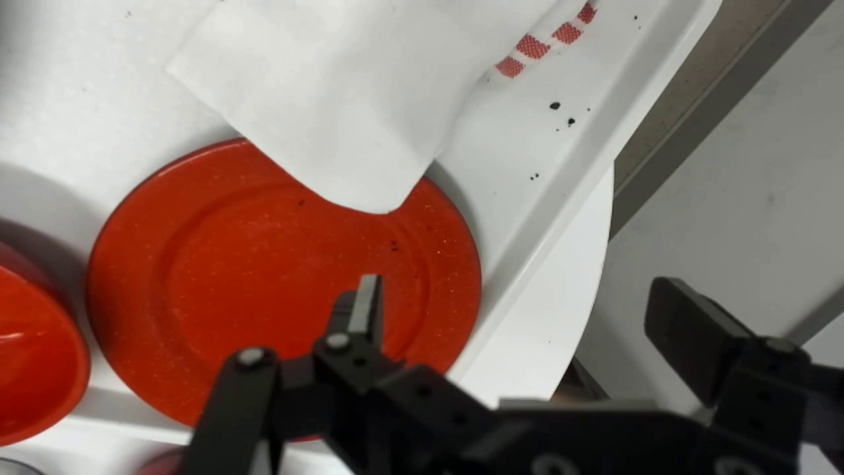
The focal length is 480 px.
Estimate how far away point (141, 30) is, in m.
0.25
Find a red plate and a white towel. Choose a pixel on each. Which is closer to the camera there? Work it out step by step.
Red plate: at (278, 278), depth ≈ 34.0 cm
White towel: at (357, 93), depth ≈ 26.3 cm
Depths: 26.3 < 34.0
Answer: white towel
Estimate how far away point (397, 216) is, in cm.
32.6
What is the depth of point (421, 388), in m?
0.09
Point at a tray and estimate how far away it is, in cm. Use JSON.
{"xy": [554, 159], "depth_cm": 34.5}
